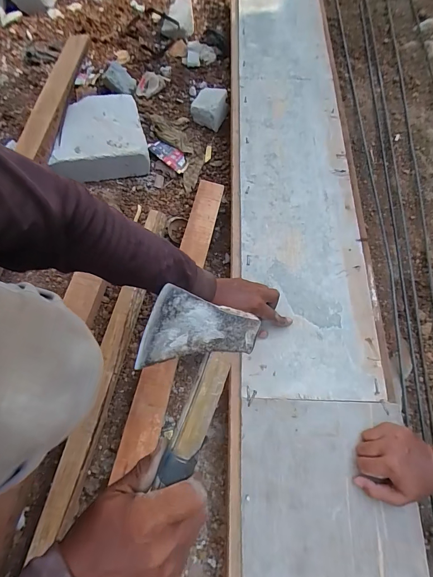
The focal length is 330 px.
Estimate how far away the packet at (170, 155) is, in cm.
83.4
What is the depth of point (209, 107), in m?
0.855
